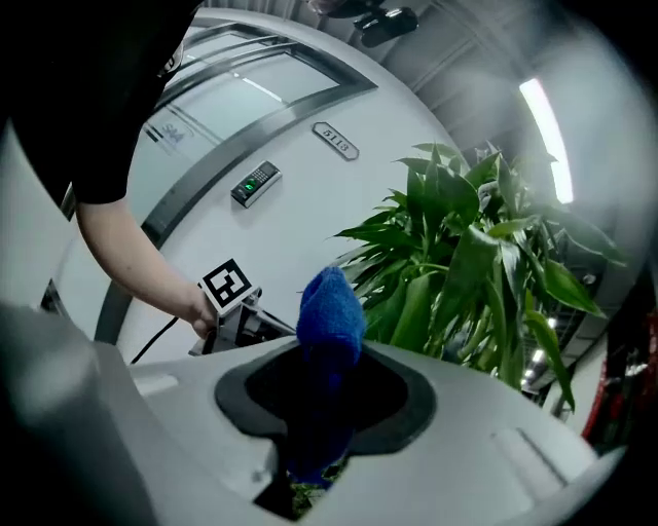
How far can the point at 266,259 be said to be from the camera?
0.508m

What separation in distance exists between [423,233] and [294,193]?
0.463m

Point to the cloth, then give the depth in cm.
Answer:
(330, 318), 7.6 cm

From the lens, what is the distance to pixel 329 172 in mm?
610

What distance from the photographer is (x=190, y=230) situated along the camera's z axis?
0.421m

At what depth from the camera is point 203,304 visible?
17.6 cm

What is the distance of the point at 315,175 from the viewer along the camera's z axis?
58.8 cm

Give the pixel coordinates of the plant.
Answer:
(472, 268)

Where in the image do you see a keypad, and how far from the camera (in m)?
[255,183], 0.476 m

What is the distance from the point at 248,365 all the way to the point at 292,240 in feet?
1.662

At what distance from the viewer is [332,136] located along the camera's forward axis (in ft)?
2.065

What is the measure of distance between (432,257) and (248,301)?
348mm

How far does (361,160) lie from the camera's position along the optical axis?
67.4 centimetres

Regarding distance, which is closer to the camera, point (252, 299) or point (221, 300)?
point (221, 300)

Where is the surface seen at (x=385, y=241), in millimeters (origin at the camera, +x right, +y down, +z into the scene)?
(123, -47, 335)

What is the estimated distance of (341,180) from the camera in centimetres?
62.8

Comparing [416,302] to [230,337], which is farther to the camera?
[230,337]

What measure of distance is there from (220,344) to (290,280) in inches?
14.17

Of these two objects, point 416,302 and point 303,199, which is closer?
point 416,302

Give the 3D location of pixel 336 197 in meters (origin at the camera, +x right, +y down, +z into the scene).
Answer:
(0.027, -0.269, 0.613)
